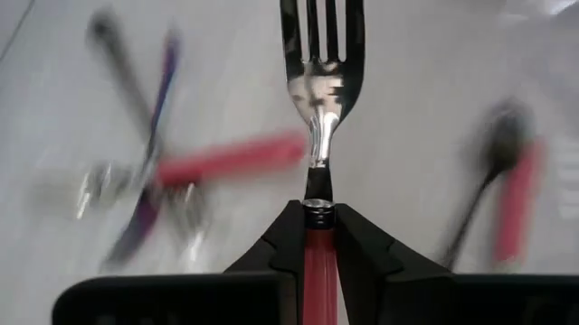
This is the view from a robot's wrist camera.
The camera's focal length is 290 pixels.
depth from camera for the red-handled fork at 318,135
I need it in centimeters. 11.5 cm
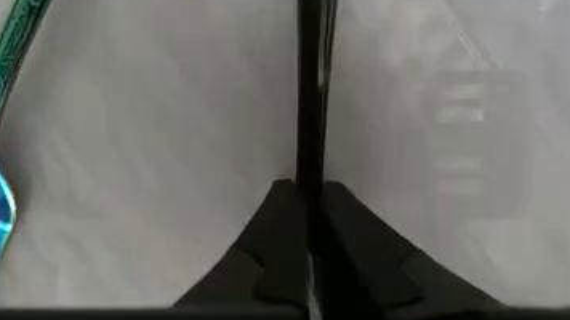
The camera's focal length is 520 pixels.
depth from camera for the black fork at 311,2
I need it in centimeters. 9.4 cm
